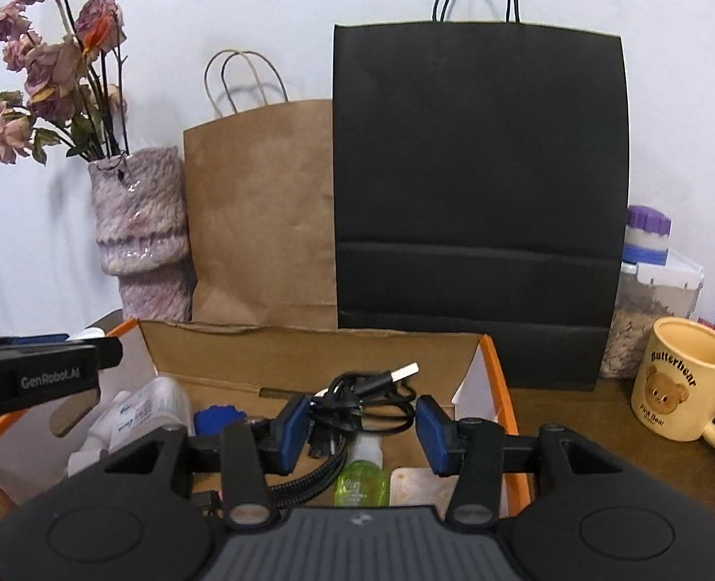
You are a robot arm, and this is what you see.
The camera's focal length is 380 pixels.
Measured from the camera, the spot at pixel (501, 452) is 7.6 cm away.
The Euclidean distance from the spot at pixel (501, 452) to the black paper bag @ (479, 201) measures 24.8 cm.
The direct distance between the small green bottle @ (362, 481) and the spot at pixel (60, 490) works out to 17.5 cm.
